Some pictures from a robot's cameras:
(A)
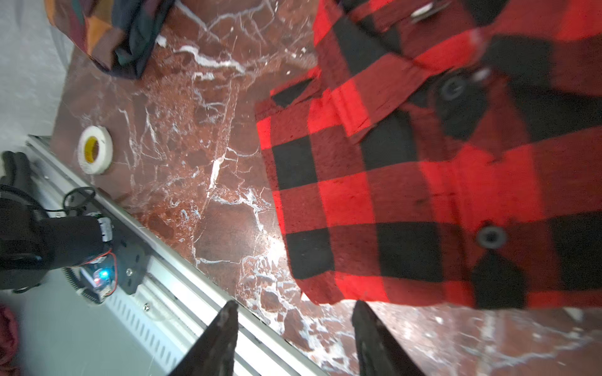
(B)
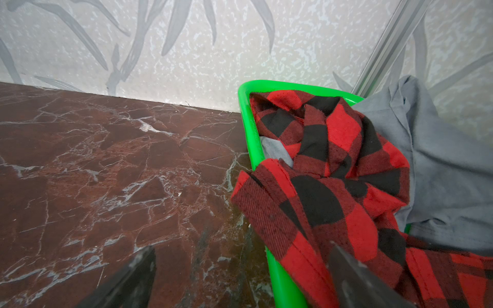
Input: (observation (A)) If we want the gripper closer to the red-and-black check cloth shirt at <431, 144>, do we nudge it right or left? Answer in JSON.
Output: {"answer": "right"}
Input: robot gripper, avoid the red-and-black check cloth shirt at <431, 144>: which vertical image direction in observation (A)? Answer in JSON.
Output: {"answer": "down"}
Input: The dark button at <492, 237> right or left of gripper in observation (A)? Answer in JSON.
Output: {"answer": "right"}
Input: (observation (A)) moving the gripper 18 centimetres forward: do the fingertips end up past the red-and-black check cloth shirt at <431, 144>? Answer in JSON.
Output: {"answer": true}
